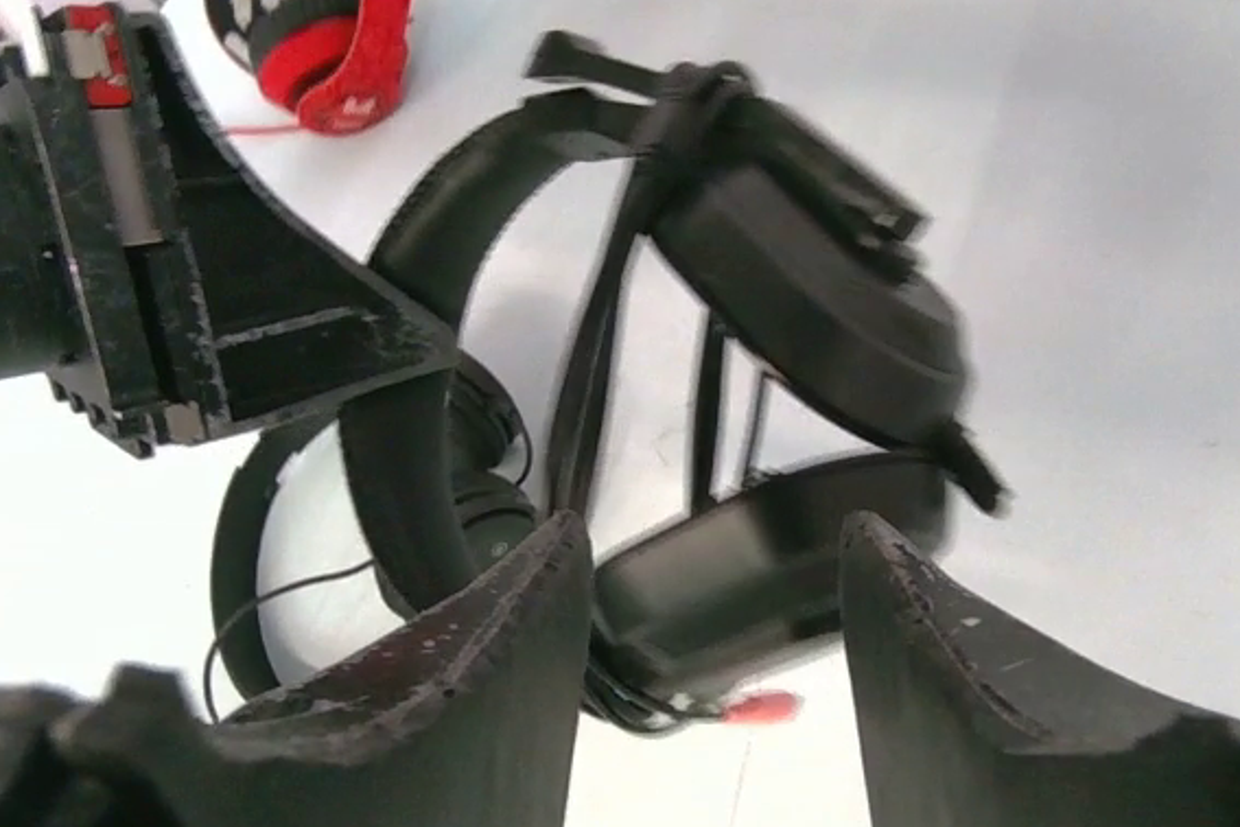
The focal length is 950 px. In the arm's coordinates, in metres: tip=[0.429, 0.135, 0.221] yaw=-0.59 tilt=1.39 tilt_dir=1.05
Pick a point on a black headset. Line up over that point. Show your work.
Black headset: at (775, 226)
Going straight down, the gripper lands at: (787, 608)
Offset right in the picture ≈ 0.007 m
Offset up in the picture ≈ 0.074 m
Picture right, in the arm's axes = (cos(yaw), sin(yaw)) = (cos(-0.59), sin(-0.59)) = (0.831, -0.556)
Picture up, in the arm's axes = (-sin(yaw), cos(yaw)) = (0.556, 0.831)
Move = offset right × picture right + offset up × picture up = 0.007 × (0.831, -0.556) + 0.074 × (0.556, 0.831) = (0.047, 0.058) m
Target = tip + move = (0.429, 0.135) + (0.047, 0.058) = (0.476, 0.193) m
Distance to move = √(0.047² + 0.058²) = 0.075 m
Lined up already (within 0.02 m)? 0.075 ≥ 0.02, so no
